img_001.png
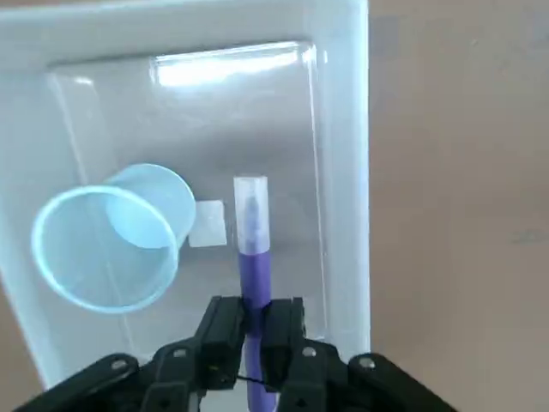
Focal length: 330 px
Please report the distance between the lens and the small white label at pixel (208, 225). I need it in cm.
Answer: About 31.3 cm.
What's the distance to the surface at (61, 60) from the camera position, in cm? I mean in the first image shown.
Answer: About 26.1 cm.
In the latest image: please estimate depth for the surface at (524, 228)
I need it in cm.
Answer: About 34.3 cm.
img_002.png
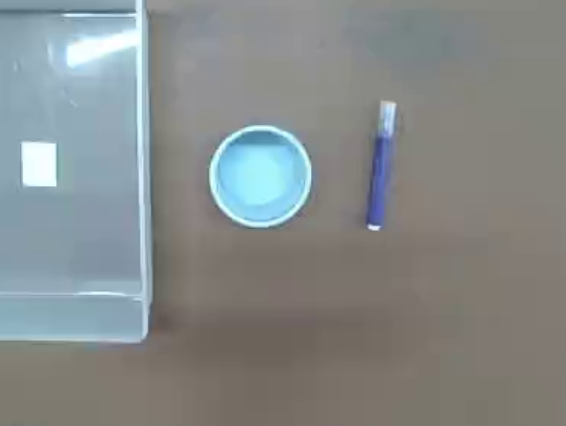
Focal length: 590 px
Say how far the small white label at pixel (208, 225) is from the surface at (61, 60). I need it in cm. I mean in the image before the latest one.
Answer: About 17.8 cm.
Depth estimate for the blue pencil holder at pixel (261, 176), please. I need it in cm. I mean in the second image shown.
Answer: About 62.0 cm.
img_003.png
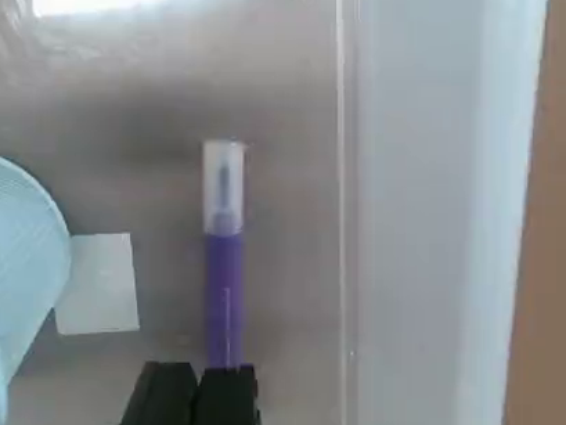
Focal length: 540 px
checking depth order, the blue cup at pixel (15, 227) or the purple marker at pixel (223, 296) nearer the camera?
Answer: The blue cup.
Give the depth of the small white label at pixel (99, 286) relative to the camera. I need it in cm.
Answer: About 22.0 cm.
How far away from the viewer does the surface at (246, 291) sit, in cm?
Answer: About 23.4 cm.
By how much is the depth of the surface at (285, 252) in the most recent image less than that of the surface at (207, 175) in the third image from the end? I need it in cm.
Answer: 6.7 cm.
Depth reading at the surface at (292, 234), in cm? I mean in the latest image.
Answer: About 23.0 cm.
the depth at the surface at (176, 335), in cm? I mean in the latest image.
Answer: About 23.4 cm.
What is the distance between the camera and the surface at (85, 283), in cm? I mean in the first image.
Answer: About 23.8 cm.
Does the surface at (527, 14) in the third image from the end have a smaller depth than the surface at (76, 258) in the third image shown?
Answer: Nope.
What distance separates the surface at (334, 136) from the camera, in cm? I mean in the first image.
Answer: About 29.8 cm.
